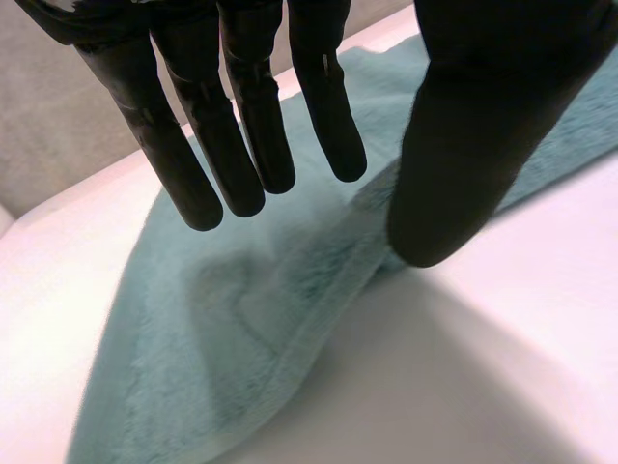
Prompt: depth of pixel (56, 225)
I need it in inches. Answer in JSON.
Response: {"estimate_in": 19.0}

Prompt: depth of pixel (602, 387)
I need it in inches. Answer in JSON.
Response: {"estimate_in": 6.7}

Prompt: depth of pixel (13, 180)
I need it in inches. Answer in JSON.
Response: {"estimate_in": 24.0}

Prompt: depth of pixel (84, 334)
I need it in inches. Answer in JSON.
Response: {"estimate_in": 11.7}

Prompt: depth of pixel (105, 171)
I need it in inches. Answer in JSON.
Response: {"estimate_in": 24.5}

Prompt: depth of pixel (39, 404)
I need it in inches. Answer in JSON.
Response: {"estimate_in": 10.3}

